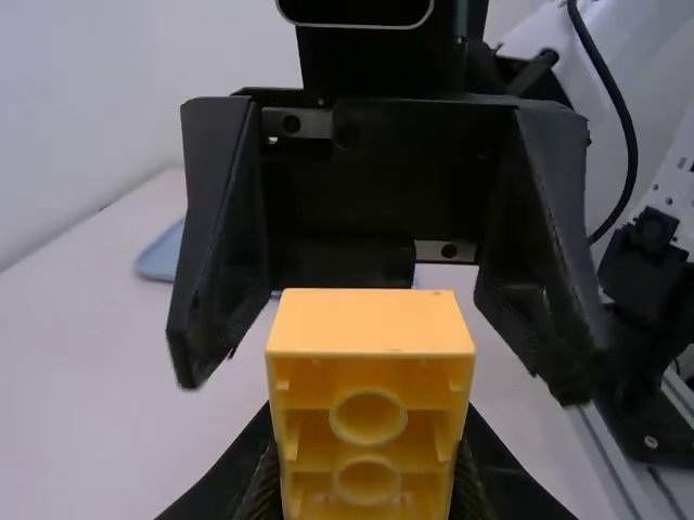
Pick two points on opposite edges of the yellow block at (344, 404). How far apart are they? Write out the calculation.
True size: about 3.1 cm
Edge pixels: (270, 404), (467, 404)
Size in the image = 467 - 270 = 197 px
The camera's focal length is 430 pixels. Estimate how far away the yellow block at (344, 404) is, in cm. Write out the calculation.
Distance from the camera = focal length * true size / size in the image = 430 * 3.1 / 197 = 6.8 cm
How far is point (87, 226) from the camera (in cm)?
63.6
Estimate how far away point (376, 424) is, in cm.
7.0
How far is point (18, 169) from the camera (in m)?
0.550
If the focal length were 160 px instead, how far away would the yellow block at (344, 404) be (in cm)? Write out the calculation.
Distance from the camera = focal length * true size / size in the image = 160 * 3.1 / 197 = 2.5 cm
